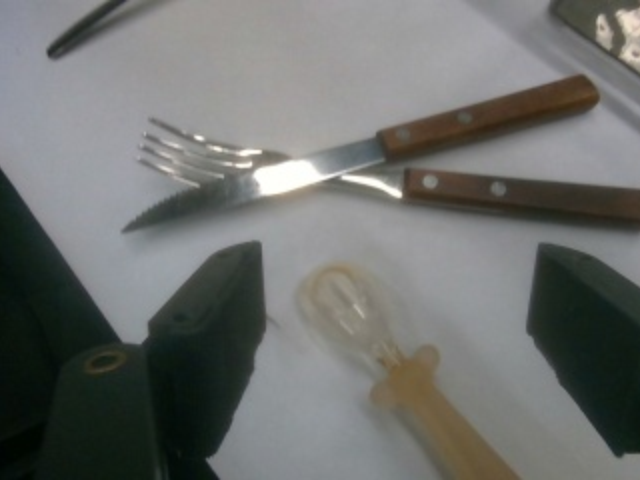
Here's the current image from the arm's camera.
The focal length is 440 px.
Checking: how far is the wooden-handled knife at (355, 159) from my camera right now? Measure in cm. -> 17.9 cm from the camera.
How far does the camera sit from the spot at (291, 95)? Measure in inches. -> About 8.0 in.
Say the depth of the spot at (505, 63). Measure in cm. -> The spot at (505, 63) sits about 19.8 cm away.
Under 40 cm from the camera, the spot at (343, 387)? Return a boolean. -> true
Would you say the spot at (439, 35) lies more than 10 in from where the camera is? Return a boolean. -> false
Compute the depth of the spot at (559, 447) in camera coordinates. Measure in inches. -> Looks like 5.5 in.
